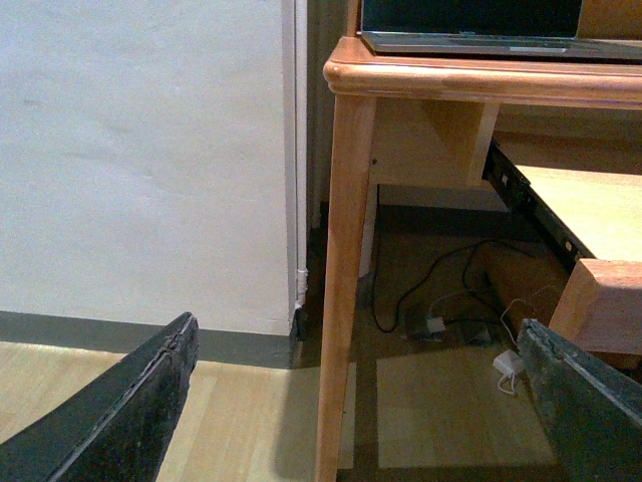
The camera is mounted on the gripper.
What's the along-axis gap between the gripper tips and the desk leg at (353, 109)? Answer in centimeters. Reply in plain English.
Along the gripper's pointing direction, the desk leg at (353, 109) lies ahead of the fingertips by 30.2 cm.

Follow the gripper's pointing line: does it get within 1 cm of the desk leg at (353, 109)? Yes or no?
no

